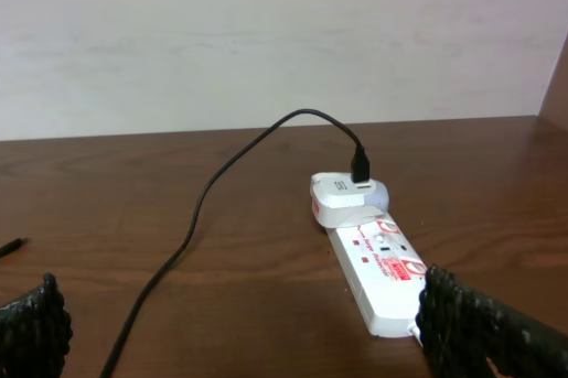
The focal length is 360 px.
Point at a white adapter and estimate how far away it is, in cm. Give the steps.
Location: (383, 266)
Endpoints: (339, 173), (412, 332)
Size in the image = sqrt((412 - 339)^2 + (332 - 173)^2) = 175 px
Actual size ≈ 15.6 cm
Distance from the camera = focal length * actual size / size in the image = 360 * 15.6 / 175 = 32.1 cm
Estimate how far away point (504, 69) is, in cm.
58.6
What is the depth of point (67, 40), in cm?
53.5
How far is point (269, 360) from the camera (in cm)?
25.5
